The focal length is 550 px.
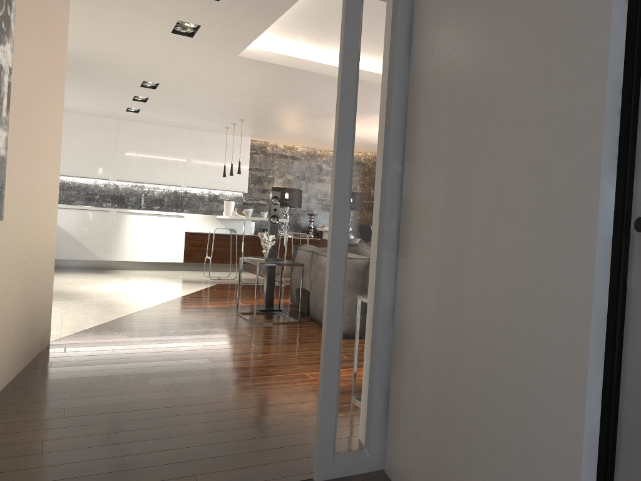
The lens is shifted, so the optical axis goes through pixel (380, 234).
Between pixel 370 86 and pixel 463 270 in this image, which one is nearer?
pixel 463 270

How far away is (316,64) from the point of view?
18.6 ft

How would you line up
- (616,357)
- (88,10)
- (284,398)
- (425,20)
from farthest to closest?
(88,10) → (284,398) → (425,20) → (616,357)

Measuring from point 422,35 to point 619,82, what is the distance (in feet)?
3.47

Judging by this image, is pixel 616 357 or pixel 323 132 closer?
pixel 616 357

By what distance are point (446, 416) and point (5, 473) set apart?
1544 mm

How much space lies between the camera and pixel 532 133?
1.32 metres

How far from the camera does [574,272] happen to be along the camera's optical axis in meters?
1.14

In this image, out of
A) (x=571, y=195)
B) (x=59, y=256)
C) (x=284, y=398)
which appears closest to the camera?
(x=571, y=195)

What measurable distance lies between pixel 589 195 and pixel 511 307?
0.37m

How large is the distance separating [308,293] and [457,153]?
13.3 feet

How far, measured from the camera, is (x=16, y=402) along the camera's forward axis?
2.61m

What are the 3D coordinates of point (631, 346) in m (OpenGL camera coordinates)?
(0.48, -0.21, -1.06)

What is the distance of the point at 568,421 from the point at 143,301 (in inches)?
220

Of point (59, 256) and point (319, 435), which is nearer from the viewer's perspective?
point (319, 435)

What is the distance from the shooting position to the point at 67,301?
558 cm

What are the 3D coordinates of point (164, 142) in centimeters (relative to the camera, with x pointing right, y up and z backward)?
(-378, 161, -960)

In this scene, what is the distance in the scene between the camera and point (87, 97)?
7.62m

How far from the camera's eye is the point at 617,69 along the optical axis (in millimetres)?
1093

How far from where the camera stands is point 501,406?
138cm

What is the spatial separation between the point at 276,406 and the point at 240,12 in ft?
9.67

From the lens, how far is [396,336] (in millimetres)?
2079

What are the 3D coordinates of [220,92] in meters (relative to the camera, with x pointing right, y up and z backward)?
(-1.99, 1.76, -6.81)
